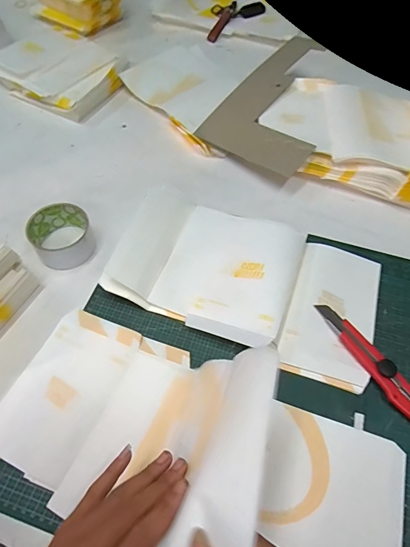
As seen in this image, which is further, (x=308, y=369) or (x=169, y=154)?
(x=169, y=154)

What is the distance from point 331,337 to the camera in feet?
1.501

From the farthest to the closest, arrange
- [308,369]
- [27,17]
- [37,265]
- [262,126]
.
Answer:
1. [27,17]
2. [262,126]
3. [37,265]
4. [308,369]

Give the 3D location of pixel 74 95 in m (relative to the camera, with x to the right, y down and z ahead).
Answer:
(-0.245, -0.332, 0.691)

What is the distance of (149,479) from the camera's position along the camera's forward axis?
0.285 m

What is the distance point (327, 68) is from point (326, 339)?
53.5 centimetres

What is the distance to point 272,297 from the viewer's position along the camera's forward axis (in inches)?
17.77

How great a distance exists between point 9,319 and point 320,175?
20.05 inches

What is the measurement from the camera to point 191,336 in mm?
456

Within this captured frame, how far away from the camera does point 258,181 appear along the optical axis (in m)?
0.624

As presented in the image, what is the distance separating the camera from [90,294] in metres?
0.487

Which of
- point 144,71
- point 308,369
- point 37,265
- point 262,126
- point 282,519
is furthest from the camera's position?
point 144,71

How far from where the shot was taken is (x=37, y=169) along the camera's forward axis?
63.1cm

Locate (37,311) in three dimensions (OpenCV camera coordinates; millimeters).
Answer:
(-218, 50, 472)

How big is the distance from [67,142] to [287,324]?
0.502 m

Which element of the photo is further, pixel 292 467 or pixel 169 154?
pixel 169 154

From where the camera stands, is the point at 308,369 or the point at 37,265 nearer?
the point at 308,369

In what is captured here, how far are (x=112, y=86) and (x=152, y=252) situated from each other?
0.427m

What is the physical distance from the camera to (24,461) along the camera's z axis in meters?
0.373

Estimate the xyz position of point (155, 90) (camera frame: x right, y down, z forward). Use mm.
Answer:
(-100, -372, 752)

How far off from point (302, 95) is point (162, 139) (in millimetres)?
262

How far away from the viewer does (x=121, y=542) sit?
25.1 cm

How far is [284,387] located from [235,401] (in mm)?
176
